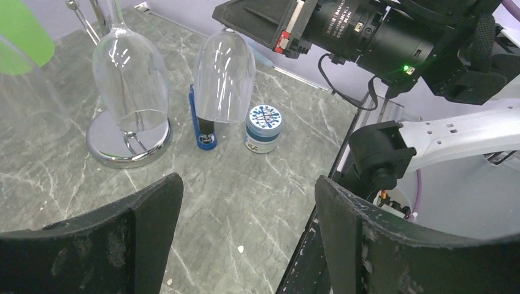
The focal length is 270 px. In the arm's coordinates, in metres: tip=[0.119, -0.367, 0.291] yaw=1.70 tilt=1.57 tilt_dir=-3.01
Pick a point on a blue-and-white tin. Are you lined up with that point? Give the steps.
Blue-and-white tin: at (264, 122)
Spot straight below the gripper: (227, 287)
Offset right in the image ≈ 0.040 m
Offset up in the image ≈ 0.249 m
Image right, in the arm's axes = (cos(yaw), sin(yaw)) = (cos(1.70), sin(1.70)) = (-0.129, 0.992)
Image up, in the arm's axes = (-sin(yaw), cos(yaw)) = (-0.992, -0.129)
Move = offset right × image right + offset up × image up = 0.040 × (-0.129, 0.992) + 0.249 × (-0.992, -0.129) = (-0.252, 0.008) m
Target = tip + move = (0.119, -0.367) + (-0.252, 0.008) = (-0.133, -0.359) m
Length of the move = √((-0.252)² + 0.008²) = 0.252 m
Lined up (within 0.02 m)? 0.252 ≥ 0.02, so no
